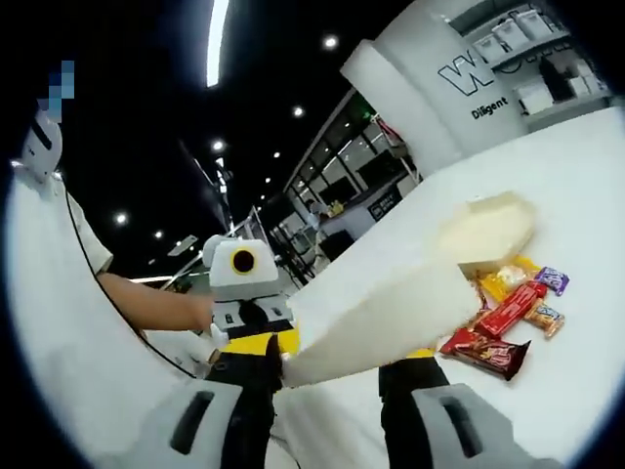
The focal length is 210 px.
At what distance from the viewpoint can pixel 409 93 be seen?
1820 mm

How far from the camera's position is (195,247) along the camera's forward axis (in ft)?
14.847

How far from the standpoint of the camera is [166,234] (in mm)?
3856

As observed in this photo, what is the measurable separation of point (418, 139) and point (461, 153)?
575mm

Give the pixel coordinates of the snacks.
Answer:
(508, 313)

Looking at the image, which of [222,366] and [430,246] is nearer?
[222,366]

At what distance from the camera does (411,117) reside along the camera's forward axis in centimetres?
202.1

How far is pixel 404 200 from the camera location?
3.007 feet

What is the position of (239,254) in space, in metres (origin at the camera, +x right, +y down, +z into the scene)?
(-0.085, 0.011, 0.196)

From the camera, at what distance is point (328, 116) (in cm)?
354.7

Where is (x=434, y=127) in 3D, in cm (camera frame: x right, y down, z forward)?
(129.4, -137.7, 190.2)

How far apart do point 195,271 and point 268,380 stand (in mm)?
5490

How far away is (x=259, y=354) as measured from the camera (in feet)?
0.264

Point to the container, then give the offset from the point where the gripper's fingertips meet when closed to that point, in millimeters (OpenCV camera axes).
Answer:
(488,230), offset (271, -79, 144)

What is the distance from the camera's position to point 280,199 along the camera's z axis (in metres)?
2.890

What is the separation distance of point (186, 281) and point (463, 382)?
564.4 centimetres

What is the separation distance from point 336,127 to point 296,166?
1.815m

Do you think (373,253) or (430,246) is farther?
(373,253)
